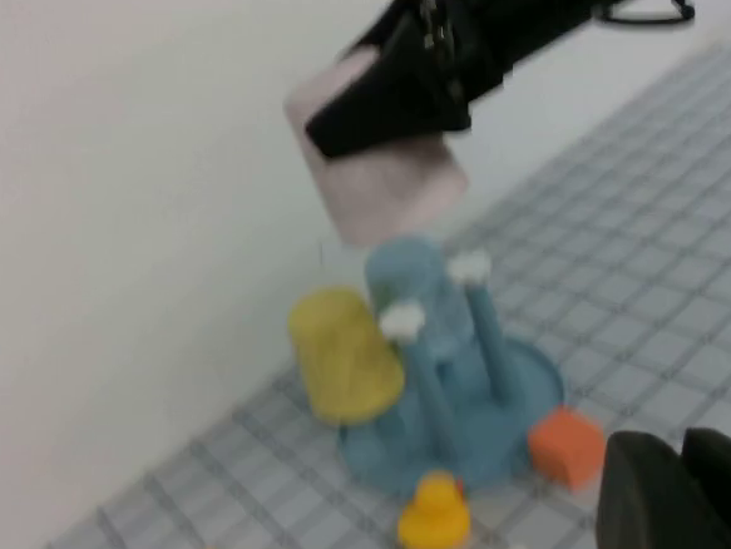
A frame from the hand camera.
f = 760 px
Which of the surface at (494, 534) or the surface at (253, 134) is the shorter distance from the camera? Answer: the surface at (494, 534)
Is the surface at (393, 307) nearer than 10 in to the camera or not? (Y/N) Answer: N
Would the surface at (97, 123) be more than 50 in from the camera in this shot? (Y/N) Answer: N
